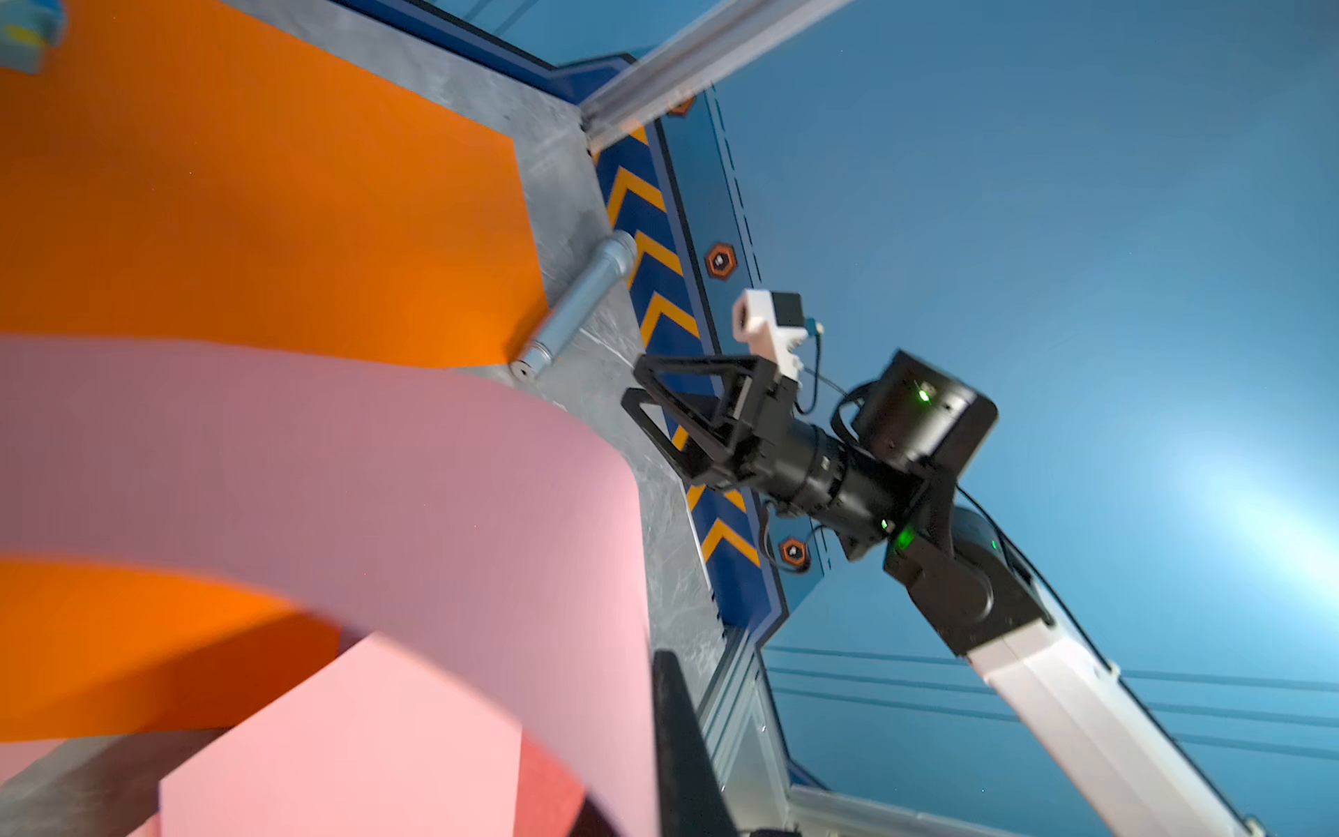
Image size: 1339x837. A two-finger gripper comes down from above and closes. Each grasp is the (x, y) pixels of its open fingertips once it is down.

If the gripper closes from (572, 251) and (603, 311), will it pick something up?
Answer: Yes

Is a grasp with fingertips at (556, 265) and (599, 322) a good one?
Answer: Yes

